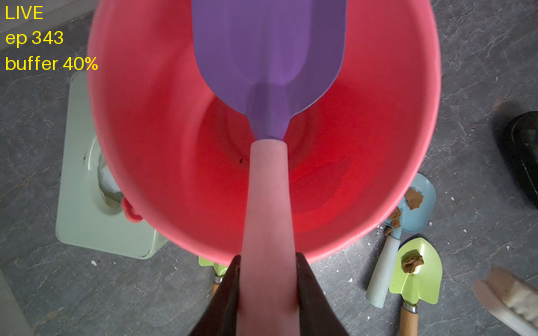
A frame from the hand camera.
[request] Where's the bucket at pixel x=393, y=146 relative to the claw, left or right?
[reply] To line up with the bucket at pixel x=393, y=146, the gripper must shift right.
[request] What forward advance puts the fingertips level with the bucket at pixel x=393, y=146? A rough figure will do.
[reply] The forward distance from the fingertips along the gripper's pointing direction to the bucket at pixel x=393, y=146 is 6cm.
